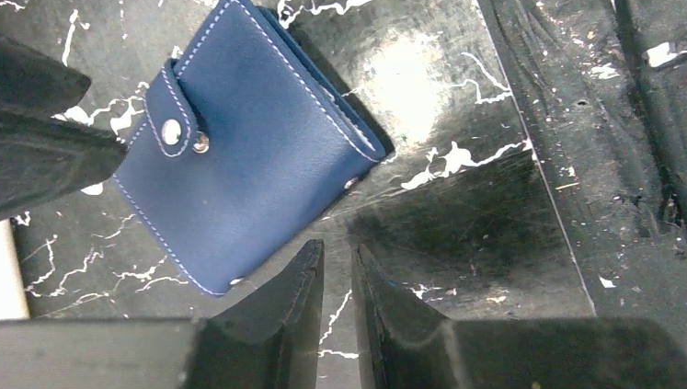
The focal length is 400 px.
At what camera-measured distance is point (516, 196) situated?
133 mm

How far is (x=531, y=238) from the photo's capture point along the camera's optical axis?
13.4 cm

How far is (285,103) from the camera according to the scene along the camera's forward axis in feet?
0.45

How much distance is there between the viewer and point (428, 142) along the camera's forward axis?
0.456 feet

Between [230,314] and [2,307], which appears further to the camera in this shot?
[2,307]

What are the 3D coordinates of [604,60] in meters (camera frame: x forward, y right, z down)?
(0.123, 0.081, -0.042)

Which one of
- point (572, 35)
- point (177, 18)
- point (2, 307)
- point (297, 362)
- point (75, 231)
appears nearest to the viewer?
point (297, 362)

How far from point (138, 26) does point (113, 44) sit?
18mm

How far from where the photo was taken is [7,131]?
8.6cm

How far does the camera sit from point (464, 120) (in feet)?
0.43

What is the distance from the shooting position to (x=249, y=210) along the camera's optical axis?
0.15 metres

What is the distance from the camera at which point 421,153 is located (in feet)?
0.46

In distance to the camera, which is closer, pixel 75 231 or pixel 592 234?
pixel 592 234

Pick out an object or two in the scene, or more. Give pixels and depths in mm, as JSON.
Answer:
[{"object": "card holder", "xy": [244, 154], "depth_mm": 148}, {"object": "bench", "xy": [474, 209], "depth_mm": 139}]

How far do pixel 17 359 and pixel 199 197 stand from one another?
135 millimetres

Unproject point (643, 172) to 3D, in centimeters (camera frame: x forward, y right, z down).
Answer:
(12.6, 9.6, -0.7)

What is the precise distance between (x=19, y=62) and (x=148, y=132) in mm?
55

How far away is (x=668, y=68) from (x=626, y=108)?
0.047 feet
